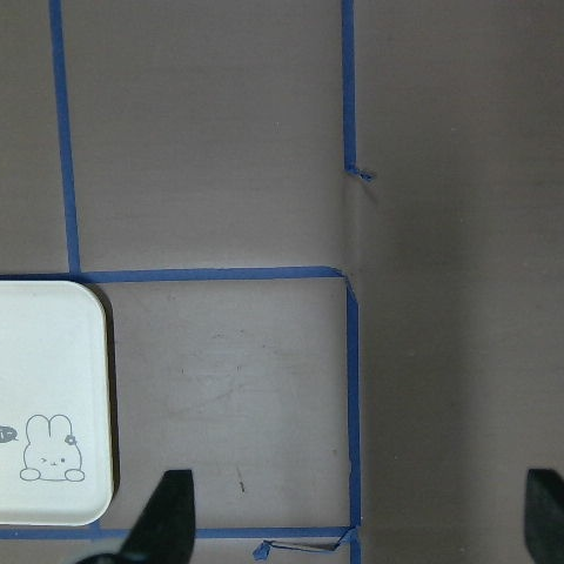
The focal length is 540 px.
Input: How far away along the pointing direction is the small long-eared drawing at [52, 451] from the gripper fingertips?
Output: It's 31.5 cm.
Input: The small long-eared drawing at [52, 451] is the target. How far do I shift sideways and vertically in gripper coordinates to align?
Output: Move 25.8 cm left and 13.0 cm down.
